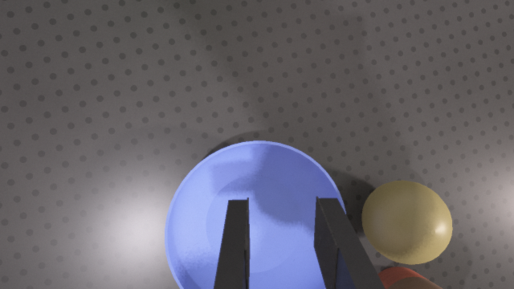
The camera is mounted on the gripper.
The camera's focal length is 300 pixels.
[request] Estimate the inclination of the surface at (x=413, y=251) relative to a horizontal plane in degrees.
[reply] 36
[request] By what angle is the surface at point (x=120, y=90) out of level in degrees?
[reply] 0
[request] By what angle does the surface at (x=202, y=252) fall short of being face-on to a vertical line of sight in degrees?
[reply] 29
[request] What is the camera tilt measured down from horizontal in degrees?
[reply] 82
